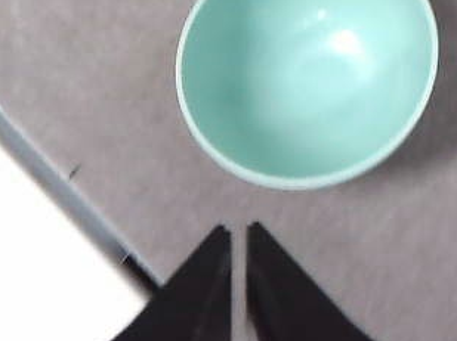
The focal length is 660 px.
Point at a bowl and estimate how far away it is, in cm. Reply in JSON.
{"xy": [306, 67], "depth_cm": 35.7}
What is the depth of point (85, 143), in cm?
38.3
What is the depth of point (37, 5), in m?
0.43
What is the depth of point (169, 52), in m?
0.39
